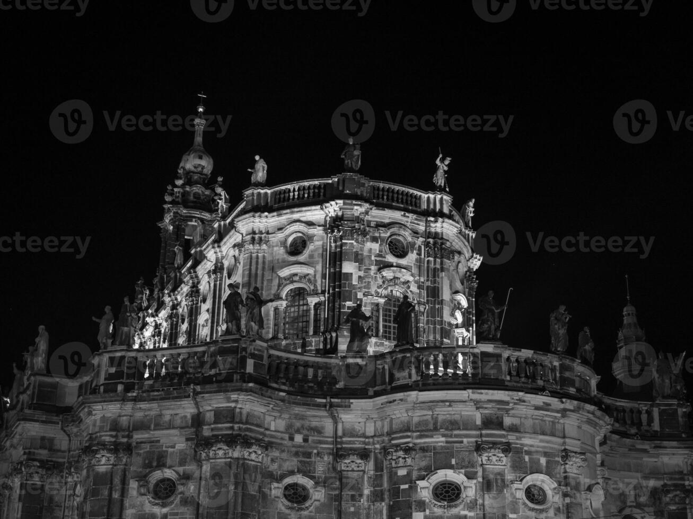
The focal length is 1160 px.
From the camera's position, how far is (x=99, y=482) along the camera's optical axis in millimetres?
39500

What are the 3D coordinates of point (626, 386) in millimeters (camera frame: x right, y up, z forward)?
(12422, -5647, 51219)

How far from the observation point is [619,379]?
5172 cm

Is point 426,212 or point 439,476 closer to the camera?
point 439,476

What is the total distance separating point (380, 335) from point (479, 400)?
8.11 m

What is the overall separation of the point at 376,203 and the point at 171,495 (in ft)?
50.5

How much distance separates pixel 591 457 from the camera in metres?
41.1

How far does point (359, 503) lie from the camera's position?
3953 centimetres

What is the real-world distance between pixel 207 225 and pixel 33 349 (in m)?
13.7

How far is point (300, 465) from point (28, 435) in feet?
42.4

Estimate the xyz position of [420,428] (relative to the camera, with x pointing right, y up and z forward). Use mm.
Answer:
(2529, -5795, 39688)

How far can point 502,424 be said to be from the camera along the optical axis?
3938 cm

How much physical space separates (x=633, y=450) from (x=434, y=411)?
10315mm

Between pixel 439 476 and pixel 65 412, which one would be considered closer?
pixel 439 476

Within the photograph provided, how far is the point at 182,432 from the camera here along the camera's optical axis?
130 feet

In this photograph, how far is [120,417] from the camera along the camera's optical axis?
40.4 meters

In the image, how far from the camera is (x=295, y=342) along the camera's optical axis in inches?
1844

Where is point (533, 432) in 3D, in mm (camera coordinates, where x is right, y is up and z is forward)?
(6385, -5940, 39562)

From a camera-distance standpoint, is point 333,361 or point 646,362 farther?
point 646,362

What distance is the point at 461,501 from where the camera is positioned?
3844 cm

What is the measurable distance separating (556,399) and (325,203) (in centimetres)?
1330
